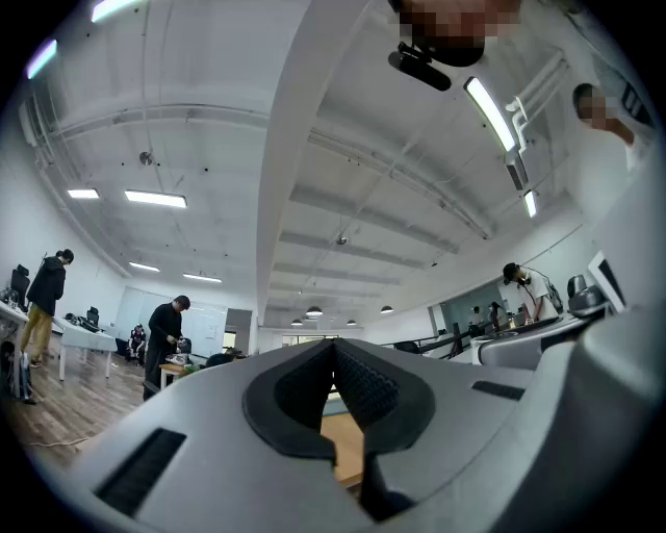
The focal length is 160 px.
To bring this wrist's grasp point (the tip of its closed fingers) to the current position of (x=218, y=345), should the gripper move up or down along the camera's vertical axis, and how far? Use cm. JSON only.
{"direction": "down", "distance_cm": 273.8}

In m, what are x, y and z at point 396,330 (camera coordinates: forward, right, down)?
(7.027, 3.127, 3.244)

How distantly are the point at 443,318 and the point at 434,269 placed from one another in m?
2.22

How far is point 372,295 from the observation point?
8.27m

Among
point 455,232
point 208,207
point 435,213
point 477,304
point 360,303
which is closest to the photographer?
point 208,207

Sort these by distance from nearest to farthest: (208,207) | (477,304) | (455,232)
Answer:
(208,207) < (455,232) < (477,304)

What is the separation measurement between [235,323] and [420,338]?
25.143ft

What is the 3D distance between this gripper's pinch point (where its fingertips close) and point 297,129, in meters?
1.02

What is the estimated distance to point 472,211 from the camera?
289.7 cm

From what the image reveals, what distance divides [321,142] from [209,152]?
185.3 centimetres

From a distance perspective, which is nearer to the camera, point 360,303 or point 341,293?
point 341,293

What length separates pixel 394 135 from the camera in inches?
68.84

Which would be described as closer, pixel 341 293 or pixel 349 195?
pixel 349 195

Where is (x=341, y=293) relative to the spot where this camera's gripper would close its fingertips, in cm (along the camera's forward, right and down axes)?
(728.5, 42.1, 132.7)

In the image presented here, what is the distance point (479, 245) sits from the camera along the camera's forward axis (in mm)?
4386

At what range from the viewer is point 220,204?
2.83 metres

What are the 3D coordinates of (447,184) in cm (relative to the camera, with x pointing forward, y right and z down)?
(245.0, 222.2, -153.5)

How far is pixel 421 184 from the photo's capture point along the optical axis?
2306 millimetres

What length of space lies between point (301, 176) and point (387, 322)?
7.61m

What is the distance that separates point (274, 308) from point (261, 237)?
734.8 centimetres

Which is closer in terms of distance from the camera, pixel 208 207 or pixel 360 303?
pixel 208 207

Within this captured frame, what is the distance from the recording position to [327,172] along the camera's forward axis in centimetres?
247.9

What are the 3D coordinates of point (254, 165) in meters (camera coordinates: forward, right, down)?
(2.239, -1.322, -1.677)

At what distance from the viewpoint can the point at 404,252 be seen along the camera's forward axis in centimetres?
515.1

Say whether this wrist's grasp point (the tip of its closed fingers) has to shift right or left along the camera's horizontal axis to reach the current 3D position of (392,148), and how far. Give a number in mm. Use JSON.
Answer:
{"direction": "right", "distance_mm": 868}

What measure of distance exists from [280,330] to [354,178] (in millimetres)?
7788

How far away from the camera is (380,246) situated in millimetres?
4756
